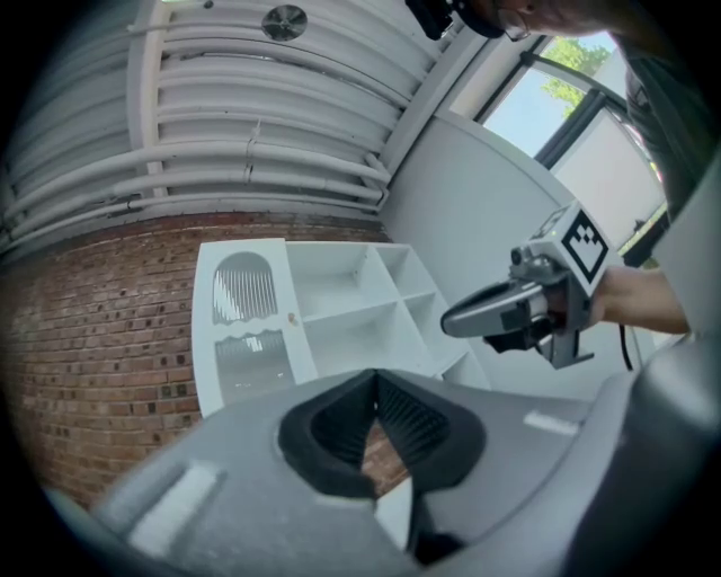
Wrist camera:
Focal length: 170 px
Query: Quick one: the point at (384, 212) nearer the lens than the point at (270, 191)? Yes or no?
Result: no
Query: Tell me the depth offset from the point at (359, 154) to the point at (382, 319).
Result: -504 millimetres
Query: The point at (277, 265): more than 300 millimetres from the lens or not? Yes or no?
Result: yes
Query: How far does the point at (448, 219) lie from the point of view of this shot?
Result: 1048 millimetres
